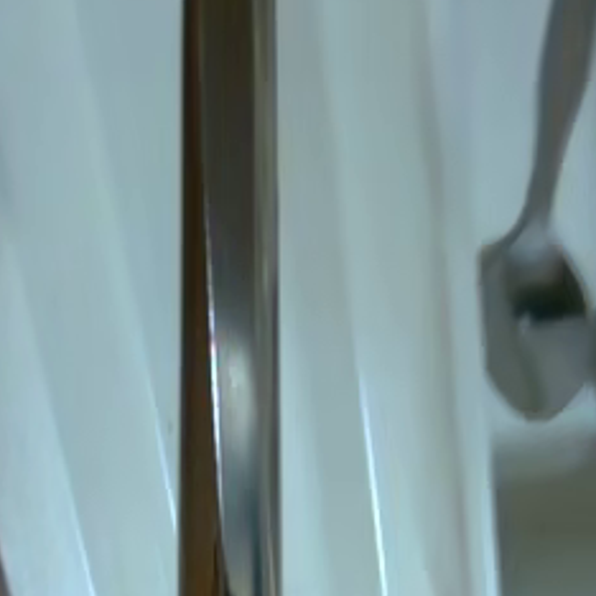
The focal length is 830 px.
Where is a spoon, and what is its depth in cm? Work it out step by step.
Pixel: (533, 301)
Opposite edges: (526, 416), (551, 4)
Size in the image = √((551 - 526)² + (416 - 4)²) = 413 px
Physical size ≈ 9.1 cm
Depth = focal length · physical size / size in the image = 830 · 9.1 / 413 = 18.3 cm
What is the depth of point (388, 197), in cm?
18.5
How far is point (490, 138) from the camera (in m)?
0.182
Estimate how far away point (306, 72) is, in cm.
17.7
